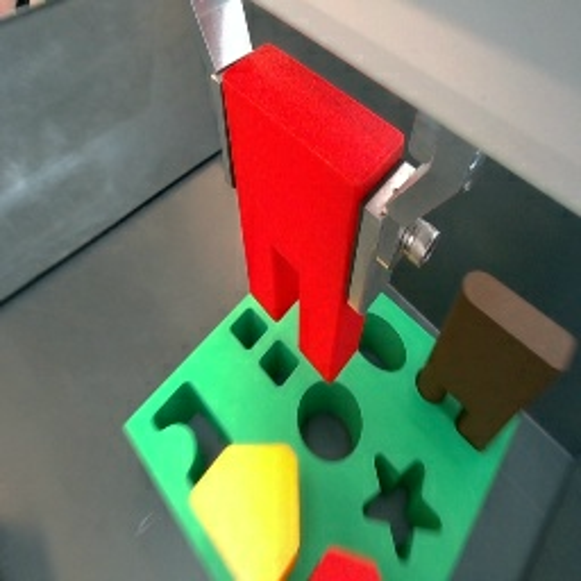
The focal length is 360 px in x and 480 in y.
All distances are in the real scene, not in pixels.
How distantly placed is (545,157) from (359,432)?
250 millimetres

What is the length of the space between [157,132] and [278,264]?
0.391 meters

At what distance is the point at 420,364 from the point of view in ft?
1.015

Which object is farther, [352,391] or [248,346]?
[248,346]

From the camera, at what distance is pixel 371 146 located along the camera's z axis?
0.352 feet

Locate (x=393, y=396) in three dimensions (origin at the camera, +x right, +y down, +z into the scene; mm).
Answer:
(92, 66, 296)

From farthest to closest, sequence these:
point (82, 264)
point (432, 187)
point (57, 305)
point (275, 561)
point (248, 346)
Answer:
1. point (82, 264)
2. point (57, 305)
3. point (248, 346)
4. point (275, 561)
5. point (432, 187)

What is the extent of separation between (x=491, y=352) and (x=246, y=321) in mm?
208

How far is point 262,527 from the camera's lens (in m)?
0.206

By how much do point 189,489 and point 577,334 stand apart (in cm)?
32.4

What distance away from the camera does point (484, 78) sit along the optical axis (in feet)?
0.214

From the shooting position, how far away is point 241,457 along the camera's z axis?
224mm

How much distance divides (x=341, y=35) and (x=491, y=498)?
0.332 metres

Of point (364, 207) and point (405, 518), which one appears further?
point (405, 518)

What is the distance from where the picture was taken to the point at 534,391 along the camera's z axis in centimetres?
21.1

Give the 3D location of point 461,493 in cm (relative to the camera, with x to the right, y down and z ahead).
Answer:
(13.2, 11.3, 26.0)

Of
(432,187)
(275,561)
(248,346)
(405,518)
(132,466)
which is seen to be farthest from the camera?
(248,346)

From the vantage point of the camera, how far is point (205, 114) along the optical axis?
51.8 centimetres

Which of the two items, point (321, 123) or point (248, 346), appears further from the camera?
point (248, 346)

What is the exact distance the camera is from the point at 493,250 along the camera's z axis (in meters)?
0.317

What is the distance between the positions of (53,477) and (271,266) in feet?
0.938

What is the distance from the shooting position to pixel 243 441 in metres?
0.280

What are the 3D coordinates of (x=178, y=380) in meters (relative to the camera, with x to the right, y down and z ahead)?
(-0.091, 0.058, 0.305)
